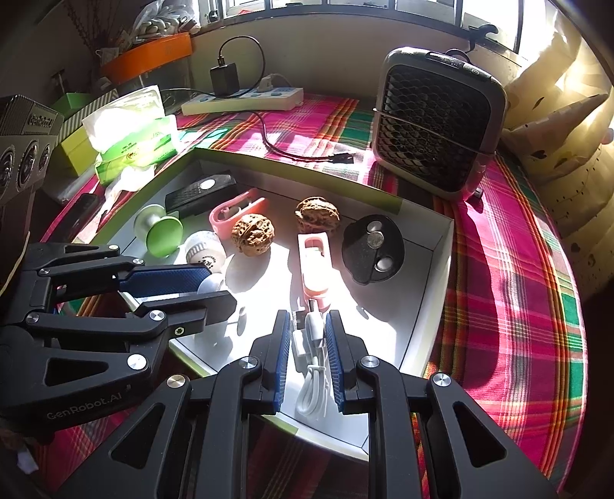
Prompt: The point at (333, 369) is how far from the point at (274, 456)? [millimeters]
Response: 66

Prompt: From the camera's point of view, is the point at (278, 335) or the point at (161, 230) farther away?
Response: point at (161, 230)

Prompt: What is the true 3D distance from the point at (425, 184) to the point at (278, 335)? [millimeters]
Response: 185

